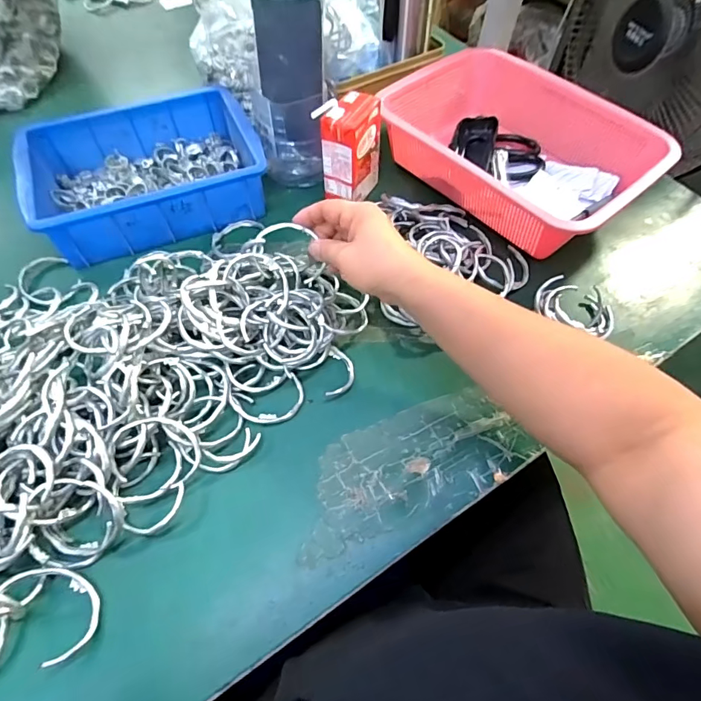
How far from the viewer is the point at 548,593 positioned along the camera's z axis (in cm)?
42.5

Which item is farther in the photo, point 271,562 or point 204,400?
point 204,400

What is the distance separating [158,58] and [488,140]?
1.954 ft

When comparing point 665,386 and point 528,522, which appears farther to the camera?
point 528,522

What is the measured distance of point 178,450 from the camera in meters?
0.371

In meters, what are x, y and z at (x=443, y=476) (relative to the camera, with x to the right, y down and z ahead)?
(0.078, 0.106, 0.371)

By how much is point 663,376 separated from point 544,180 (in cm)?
31.7

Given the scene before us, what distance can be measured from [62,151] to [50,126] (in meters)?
0.027

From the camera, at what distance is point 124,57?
29.57 inches

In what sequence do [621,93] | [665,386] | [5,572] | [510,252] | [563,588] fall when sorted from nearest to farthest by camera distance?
[665,386] → [5,572] → [563,588] → [510,252] → [621,93]

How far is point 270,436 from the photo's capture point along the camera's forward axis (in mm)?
387

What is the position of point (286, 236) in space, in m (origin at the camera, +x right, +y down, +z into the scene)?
(-0.073, -0.131, 0.509)

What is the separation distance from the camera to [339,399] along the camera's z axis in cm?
40.7

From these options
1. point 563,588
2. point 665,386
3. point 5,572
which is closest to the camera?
point 665,386

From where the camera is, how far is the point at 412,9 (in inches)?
23.10

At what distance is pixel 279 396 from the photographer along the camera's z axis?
1.338ft

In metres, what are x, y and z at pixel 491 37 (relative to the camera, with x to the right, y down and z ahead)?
(0.184, -0.409, 0.575)

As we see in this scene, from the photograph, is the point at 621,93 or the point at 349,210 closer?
the point at 349,210

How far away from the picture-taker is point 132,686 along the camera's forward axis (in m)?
0.295

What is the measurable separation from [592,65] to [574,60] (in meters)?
0.091

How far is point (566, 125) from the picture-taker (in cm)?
55.4

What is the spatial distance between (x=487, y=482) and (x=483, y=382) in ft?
0.287

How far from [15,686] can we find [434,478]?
32.2 centimetres
